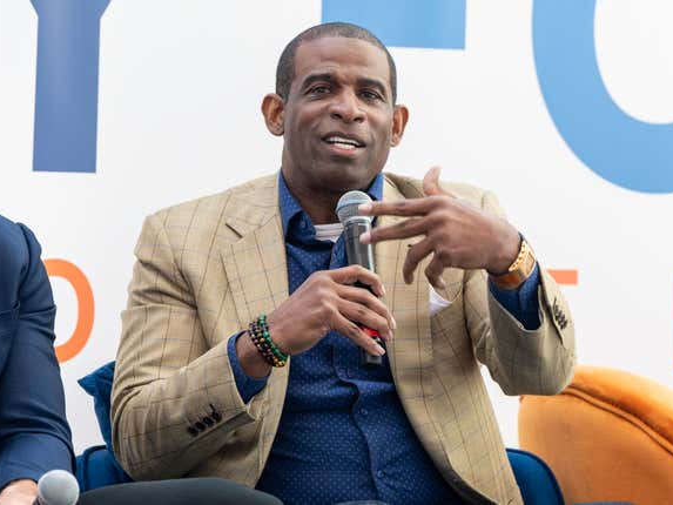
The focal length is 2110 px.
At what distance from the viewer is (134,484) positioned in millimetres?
2988

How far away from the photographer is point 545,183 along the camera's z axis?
6531mm

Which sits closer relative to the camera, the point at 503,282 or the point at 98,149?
the point at 503,282

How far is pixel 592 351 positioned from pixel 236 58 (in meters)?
1.44

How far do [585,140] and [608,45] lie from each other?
0.31m

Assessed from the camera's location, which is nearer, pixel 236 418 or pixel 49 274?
pixel 236 418

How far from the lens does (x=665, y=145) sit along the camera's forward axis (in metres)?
6.66

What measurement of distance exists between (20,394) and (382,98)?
1637mm

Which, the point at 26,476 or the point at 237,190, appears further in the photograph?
the point at 237,190

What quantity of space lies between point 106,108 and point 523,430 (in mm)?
1528

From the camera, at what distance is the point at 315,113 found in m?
4.93

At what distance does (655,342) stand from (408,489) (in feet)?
7.33

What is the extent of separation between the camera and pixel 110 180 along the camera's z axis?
6.14 metres

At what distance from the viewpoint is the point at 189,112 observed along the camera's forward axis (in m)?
6.25

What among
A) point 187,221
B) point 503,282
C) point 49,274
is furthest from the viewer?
point 49,274

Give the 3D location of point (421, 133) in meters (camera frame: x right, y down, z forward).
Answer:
(0.26, -0.36, 6.41)

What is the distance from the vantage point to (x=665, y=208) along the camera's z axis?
21.8 ft

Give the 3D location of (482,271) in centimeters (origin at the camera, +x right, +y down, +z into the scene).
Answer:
(34, 4, 489)

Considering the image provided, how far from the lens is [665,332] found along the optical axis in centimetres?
663

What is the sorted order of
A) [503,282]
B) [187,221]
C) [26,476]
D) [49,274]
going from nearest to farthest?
[26,476] → [503,282] → [187,221] → [49,274]

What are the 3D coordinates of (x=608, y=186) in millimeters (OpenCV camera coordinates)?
(853, -208, 6596)

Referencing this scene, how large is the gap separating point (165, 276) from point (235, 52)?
5.22ft

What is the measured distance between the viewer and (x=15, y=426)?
11.9ft
